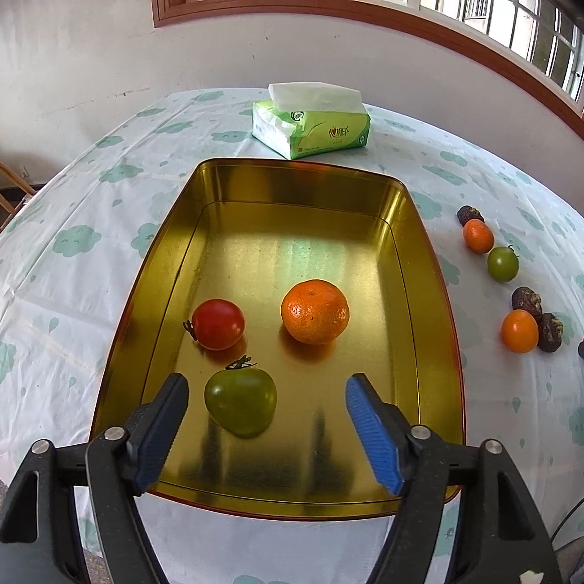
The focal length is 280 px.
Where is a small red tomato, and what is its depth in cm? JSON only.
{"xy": [217, 325], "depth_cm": 15.5}
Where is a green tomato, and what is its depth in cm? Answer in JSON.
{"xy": [239, 396], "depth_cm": 12.8}
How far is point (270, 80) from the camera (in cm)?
61.6
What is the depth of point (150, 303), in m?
0.159
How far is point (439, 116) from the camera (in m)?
0.543
